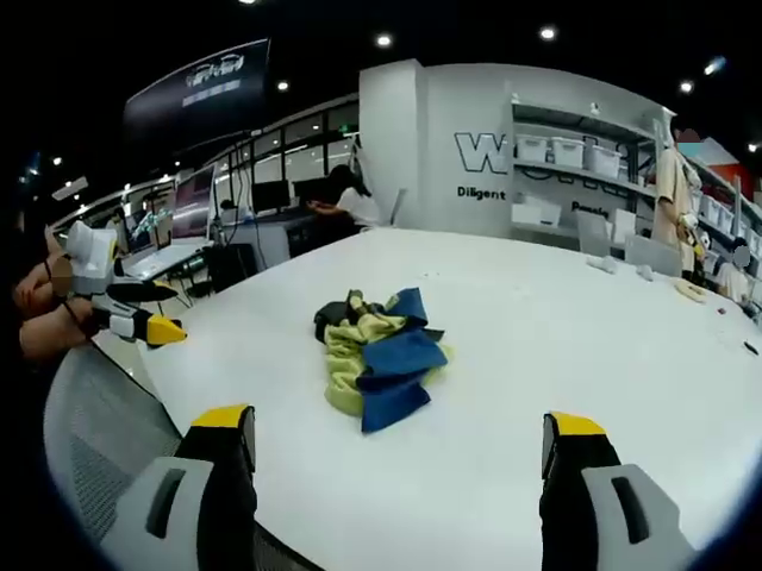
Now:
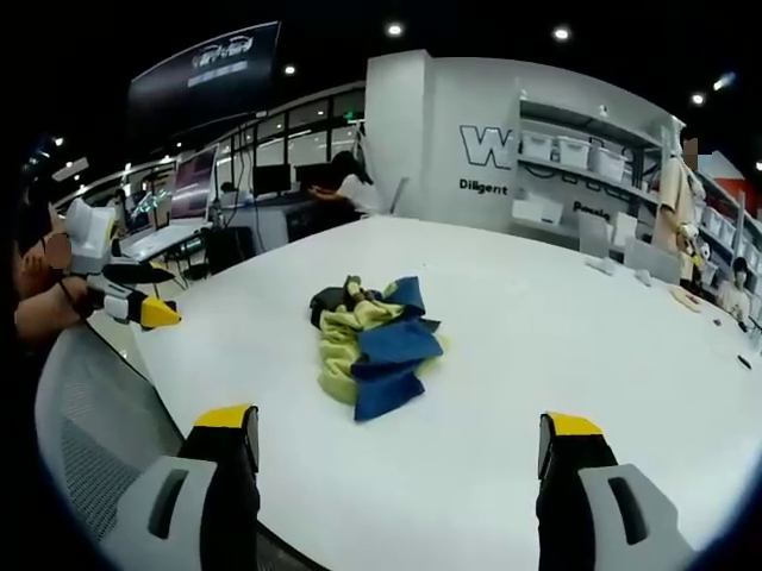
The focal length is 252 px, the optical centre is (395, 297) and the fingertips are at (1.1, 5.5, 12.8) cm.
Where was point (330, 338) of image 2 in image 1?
[335, 352]
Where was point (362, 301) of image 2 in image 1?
[365, 315]
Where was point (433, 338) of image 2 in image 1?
[436, 348]
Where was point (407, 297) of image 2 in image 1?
[409, 309]
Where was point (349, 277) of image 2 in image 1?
[351, 291]
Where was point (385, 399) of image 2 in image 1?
[391, 410]
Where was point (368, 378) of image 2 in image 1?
[374, 390]
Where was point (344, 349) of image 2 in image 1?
[349, 362]
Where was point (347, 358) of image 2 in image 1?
[352, 372]
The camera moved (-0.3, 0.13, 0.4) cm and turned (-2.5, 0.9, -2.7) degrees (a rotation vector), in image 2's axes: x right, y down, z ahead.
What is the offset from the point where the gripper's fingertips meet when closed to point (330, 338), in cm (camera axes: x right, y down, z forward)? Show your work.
In image 1: (335, 352)
Lens distortion: small
With the camera's turn undone = (335, 352) rotated by (2.5, -0.9, 2.7) degrees = (329, 338)
Shift in x = 329 − 330 = -1 px, too small to triangulate
Depth by eye ≈ 31.1 cm
Right of the camera ≈ -8.2 cm
Down from the camera ≈ 5.2 cm
From the fingertips = (right, down, depth) − fingertips = (-8.2, 5.2, 31.1) − (1.1, 5.5, 12.8) = (-9.3, -0.3, 18.3) cm
Would the fingertips close on that exact spot? no
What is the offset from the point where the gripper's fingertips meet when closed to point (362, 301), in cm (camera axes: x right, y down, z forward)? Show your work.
In image 1: (365, 315)
Lens distortion: small
With the camera's turn undone = (365, 315) rotated by (2.5, -0.9, 2.7) degrees = (360, 302)
Shift in x = 360 − 362 = -2 px, too small to triangulate
Depth by eye ≈ 30.6 cm
Right of the camera = (x − centre x) × depth ÷ focal length = (362 − 395) × 30.6 ÷ 252 = -4.0 cm
Down from the camera = (y − centre y) × depth ÷ focal length = (301 − 297) × 30.6 ÷ 252 = 0.5 cm
From the fingertips = (right, down, depth) − fingertips = (-4.0, 0.5, 30.6) − (1.1, 5.5, 12.8) = (-5.1, -5.0, 17.8) cm
Would the fingertips close on that exact spot? no
